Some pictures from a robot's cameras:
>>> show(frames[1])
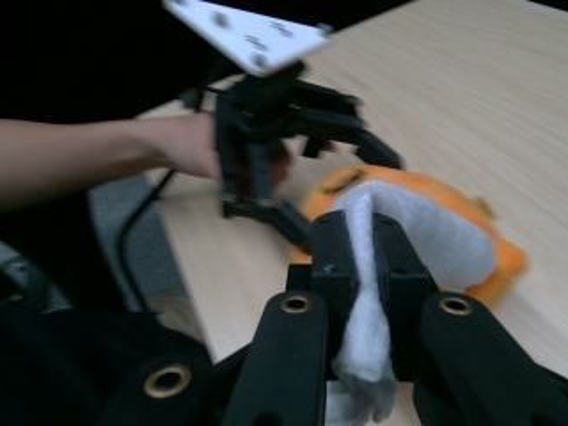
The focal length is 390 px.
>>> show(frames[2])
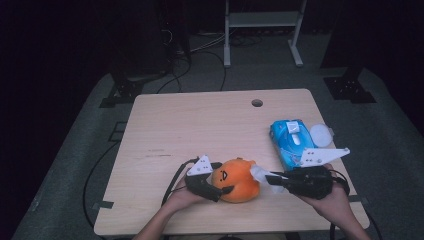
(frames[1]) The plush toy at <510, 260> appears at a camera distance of 22.1 cm.
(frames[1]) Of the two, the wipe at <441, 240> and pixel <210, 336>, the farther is pixel <210, 336>.
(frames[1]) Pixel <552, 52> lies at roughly 44.9 cm from the camera.
